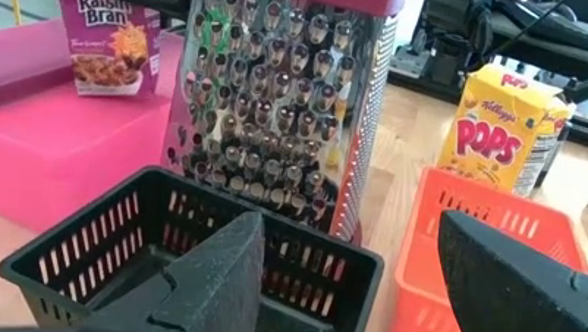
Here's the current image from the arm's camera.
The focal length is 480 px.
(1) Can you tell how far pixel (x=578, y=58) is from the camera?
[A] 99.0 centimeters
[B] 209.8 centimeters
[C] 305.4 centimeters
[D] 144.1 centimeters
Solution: [A] 99.0 centimeters
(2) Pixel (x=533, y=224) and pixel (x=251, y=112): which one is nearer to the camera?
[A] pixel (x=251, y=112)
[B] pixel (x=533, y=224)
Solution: [A] pixel (x=251, y=112)
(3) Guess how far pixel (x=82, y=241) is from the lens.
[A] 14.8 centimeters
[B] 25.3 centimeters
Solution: [B] 25.3 centimeters
